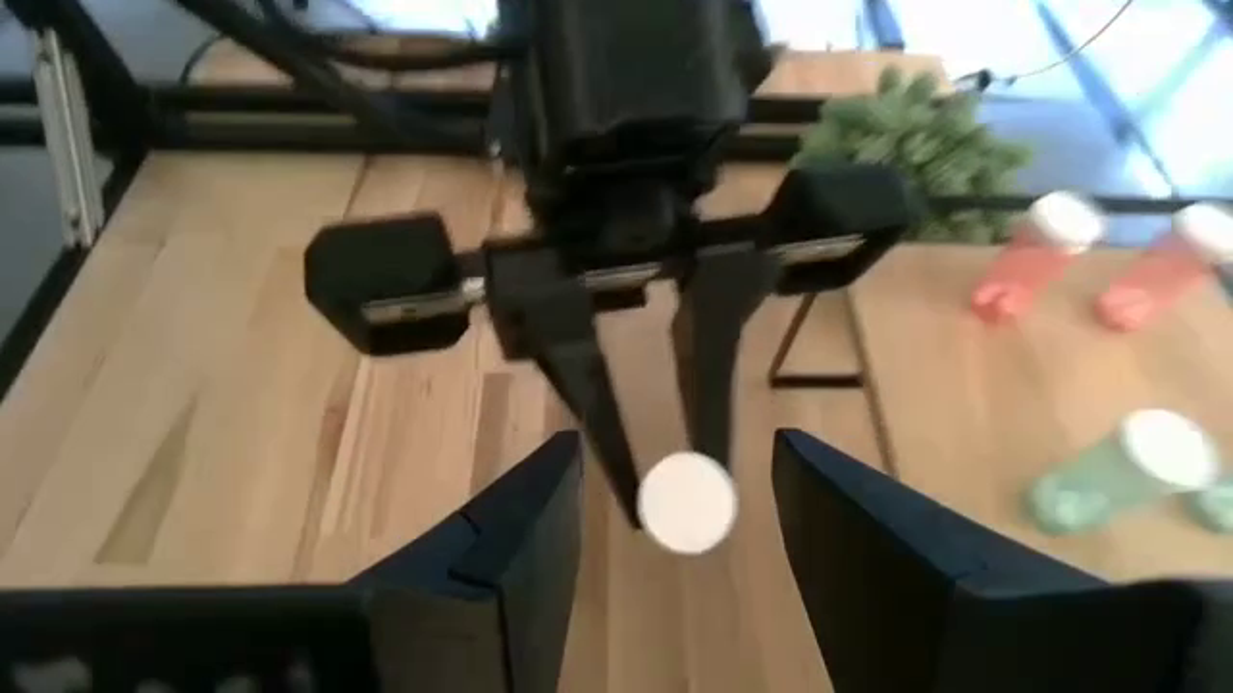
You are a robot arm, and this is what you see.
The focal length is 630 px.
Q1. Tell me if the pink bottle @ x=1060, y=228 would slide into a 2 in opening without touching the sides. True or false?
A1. true

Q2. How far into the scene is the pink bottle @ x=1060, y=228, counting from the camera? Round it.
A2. 10 in

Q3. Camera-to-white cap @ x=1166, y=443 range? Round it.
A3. 8 in

